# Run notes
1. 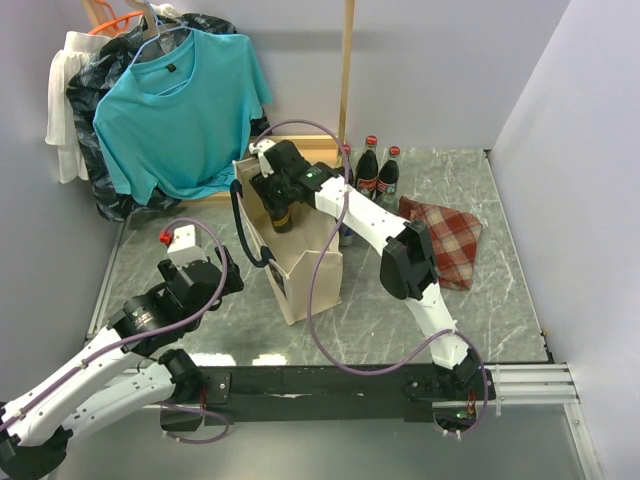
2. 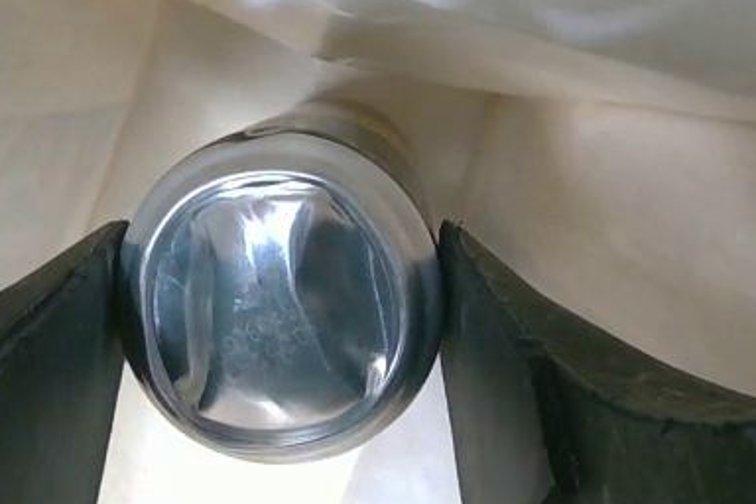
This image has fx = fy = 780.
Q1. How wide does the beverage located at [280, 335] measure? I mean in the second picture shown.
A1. Roughly 2 inches.

